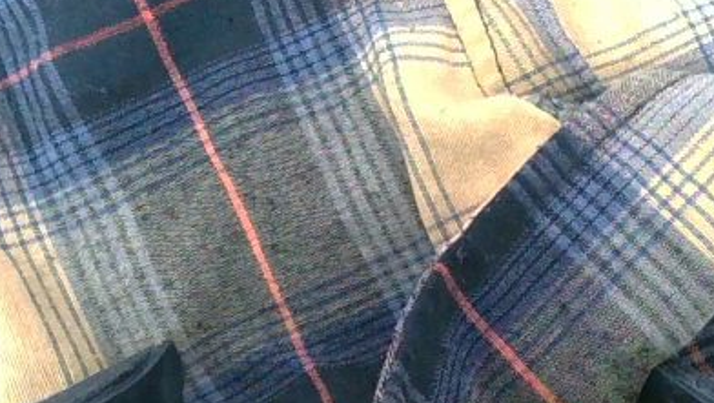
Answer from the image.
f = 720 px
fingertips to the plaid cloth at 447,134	4.9 cm.
